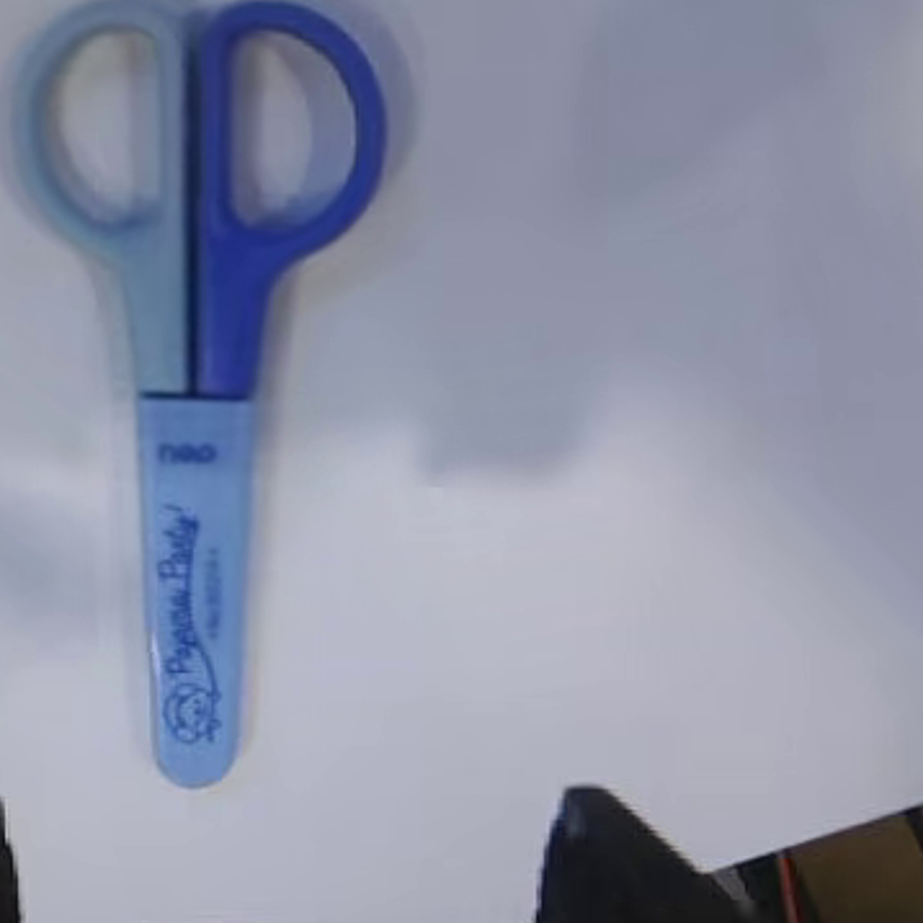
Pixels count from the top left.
- Find the gripper-frame vertical offset from the pointing axis to the blue scissors located at (x=204, y=380).
- 2.0 cm up
- How far ahead of your fingertips is the blue scissors located at (x=204, y=380), counting only the way the gripper faces?
- roughly 8.3 cm
- Compute the lateral displacement of the blue scissors located at (x=204, y=380) from the center of the fingertips.
- 0.8 cm left
